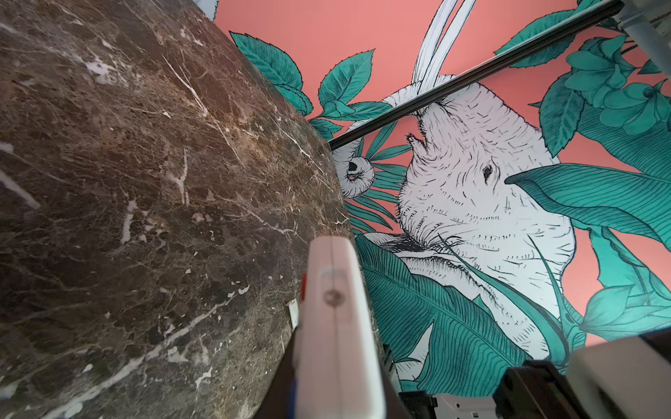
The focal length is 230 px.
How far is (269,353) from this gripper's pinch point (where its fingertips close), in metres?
0.266

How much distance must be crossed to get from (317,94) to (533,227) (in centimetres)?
74.4

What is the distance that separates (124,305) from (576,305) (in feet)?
3.105

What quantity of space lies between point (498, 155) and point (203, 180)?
0.851 metres

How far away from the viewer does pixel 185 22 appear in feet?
1.212

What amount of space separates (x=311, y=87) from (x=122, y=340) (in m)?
0.688

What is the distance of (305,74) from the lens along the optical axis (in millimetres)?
663

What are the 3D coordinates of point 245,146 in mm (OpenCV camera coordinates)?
(-144, -90, 410)

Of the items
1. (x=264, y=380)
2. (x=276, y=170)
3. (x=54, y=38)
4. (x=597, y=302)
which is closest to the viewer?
(x=264, y=380)

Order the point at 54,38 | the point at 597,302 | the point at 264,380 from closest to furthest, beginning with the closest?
the point at 264,380, the point at 54,38, the point at 597,302

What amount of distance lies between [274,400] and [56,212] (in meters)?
0.214

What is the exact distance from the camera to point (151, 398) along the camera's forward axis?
0.604 ft

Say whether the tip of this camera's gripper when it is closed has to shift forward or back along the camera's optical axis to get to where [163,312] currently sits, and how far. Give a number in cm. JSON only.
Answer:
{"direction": "forward", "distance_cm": 11.8}

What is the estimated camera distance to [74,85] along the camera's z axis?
20.5cm

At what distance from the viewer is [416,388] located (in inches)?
29.20

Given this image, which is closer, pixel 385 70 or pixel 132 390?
pixel 132 390

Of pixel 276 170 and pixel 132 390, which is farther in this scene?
pixel 276 170

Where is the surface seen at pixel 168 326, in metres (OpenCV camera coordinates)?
(-0.144, 0.105, 0.212)

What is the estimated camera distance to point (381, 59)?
2.275 ft

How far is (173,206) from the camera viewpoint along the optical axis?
25.3 cm

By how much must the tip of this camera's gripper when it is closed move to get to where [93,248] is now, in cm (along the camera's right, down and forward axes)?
(-18.1, -1.7, 8.7)

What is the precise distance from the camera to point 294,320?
36.3cm

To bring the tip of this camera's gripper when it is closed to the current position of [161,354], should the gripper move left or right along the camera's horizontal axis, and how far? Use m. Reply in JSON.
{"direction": "left", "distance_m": 0.141}

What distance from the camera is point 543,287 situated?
65.6 cm

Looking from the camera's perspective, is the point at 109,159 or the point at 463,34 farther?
the point at 463,34

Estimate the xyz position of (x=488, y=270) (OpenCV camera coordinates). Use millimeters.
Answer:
(488, 195, 715)

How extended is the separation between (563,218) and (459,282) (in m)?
0.326
